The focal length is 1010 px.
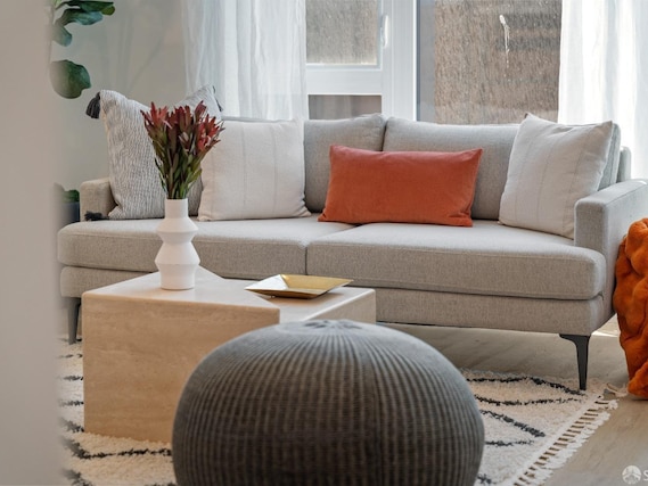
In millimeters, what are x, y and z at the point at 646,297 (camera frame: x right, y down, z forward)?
(1037, 176, 3229)

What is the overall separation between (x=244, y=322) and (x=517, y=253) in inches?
45.2

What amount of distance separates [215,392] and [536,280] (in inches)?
66.7

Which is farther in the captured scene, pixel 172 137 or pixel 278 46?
pixel 278 46

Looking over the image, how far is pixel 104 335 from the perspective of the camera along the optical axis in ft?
8.87

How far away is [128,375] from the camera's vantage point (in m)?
2.70

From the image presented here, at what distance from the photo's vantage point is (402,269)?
343 centimetres

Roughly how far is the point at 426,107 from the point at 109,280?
5.96 feet

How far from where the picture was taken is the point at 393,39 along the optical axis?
4.85 metres

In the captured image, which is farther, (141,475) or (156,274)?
(156,274)

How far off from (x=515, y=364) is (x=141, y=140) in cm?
171

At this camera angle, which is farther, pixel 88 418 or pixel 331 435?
pixel 88 418

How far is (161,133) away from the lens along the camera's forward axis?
2.71m

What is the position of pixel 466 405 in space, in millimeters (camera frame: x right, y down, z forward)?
(263, 301, 1861)

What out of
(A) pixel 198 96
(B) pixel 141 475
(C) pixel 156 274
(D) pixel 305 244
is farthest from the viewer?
(A) pixel 198 96

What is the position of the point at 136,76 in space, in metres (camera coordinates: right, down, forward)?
(-1.00, -0.88, 5.37)

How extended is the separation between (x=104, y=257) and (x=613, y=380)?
6.26 ft

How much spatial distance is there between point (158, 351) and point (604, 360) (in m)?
1.78

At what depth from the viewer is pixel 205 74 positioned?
5018 millimetres

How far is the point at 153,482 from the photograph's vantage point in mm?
2409

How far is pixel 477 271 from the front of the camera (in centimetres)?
332

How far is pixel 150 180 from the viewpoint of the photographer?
13.4ft

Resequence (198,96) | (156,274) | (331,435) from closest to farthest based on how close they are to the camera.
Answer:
(331,435)
(156,274)
(198,96)
